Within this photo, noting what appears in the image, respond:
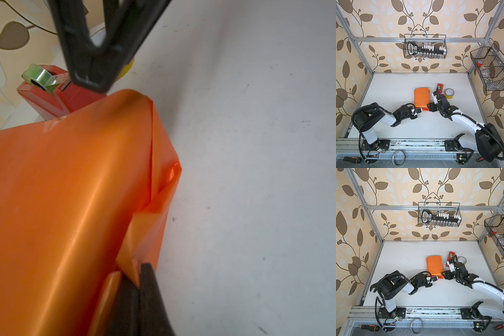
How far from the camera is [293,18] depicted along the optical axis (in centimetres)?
22.7

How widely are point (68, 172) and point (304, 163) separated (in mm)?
151

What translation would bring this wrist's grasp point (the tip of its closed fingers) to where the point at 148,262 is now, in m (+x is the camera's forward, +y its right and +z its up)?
(0.009, 0.004, 0.003)

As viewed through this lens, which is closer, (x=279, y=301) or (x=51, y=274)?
(x=51, y=274)

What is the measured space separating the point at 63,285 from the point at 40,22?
0.736m

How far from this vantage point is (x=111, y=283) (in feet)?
0.241

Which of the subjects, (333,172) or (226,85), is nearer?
(333,172)

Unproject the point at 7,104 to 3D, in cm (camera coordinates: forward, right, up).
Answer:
(44.2, -43.1, 16.0)

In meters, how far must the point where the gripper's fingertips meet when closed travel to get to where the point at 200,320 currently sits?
0.050

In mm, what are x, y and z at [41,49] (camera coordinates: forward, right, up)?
(522, -390, 342)

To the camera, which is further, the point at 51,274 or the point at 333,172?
the point at 333,172

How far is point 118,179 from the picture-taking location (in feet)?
0.279

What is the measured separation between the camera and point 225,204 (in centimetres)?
14.3

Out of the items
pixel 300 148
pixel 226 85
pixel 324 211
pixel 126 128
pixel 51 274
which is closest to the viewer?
pixel 51 274

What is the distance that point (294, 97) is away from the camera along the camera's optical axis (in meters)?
0.172

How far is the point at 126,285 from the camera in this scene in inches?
2.86

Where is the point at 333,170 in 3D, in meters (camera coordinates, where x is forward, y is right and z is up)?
(0.134, 0.102, -0.001)

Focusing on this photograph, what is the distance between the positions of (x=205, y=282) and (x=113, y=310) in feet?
0.247

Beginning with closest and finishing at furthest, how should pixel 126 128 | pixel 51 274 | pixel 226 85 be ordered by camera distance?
1. pixel 51 274
2. pixel 126 128
3. pixel 226 85

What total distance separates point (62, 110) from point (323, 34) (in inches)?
11.06

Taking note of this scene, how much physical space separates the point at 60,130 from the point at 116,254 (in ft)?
0.276

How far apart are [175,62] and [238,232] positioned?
0.747 ft

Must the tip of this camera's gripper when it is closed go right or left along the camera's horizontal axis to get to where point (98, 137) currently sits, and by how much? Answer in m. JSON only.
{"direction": "left", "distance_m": 0.022}

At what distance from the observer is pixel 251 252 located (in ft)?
0.405

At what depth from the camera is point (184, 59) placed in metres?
0.263

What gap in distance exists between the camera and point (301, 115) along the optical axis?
0.529ft

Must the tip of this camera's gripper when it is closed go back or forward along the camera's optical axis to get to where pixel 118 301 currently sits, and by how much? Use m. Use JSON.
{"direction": "back", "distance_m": 0.027}
